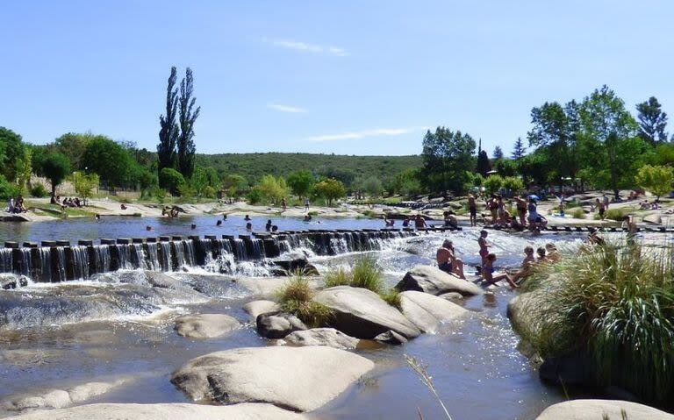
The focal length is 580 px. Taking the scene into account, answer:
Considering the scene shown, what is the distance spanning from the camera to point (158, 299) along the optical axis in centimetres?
1151

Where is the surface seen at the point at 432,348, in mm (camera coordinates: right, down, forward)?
(1415, 2060, 8562)

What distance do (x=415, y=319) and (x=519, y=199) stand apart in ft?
59.9

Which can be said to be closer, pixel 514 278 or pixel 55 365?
pixel 55 365

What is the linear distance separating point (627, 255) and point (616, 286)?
50 centimetres

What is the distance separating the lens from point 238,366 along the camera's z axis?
6141 mm

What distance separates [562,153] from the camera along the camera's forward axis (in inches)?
2527

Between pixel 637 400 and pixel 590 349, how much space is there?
704 millimetres

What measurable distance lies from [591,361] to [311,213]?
146 ft

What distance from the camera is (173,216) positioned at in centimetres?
4281

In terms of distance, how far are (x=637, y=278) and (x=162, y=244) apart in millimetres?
13282

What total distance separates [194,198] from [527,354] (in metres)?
54.3

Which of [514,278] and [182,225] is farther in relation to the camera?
[182,225]

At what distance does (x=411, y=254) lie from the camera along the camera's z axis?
21078mm

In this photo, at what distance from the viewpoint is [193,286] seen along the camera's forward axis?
1316 cm

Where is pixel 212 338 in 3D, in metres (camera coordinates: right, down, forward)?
(-1.92, 1.98, 8.91)

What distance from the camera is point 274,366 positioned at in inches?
245

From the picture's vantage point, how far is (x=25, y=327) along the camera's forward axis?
30.3ft

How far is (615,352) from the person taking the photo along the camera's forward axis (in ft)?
19.3

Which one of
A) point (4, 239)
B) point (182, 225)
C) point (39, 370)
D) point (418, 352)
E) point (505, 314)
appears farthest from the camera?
point (182, 225)

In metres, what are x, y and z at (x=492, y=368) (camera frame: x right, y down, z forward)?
(2.04, 2.08, 7.55)

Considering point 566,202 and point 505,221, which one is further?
point 566,202

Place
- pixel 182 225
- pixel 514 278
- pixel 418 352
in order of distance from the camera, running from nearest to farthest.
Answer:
pixel 418 352
pixel 514 278
pixel 182 225
